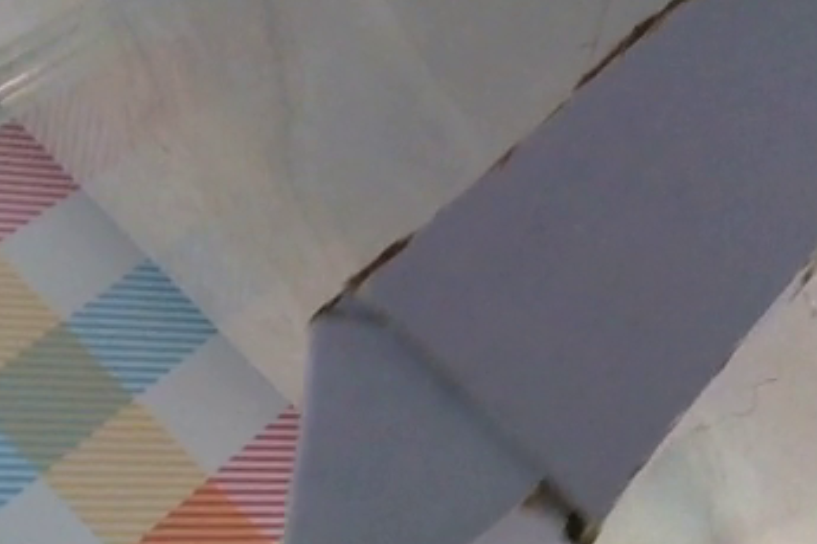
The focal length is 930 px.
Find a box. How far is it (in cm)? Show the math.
Location: (725, 183)
Edges: (533, 132), (763, 314)
Size in pixels = sqrt((763 - 533)^2 + (314 - 132)^2) = 293 px
Actual size: about 3.1 cm
Distance from the camera = focal length * actual size / size in pixels = 930 * 3.1 / 293 = 9.8 cm
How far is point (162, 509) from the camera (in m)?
0.716
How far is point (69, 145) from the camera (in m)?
0.677
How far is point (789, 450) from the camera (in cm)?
29.5
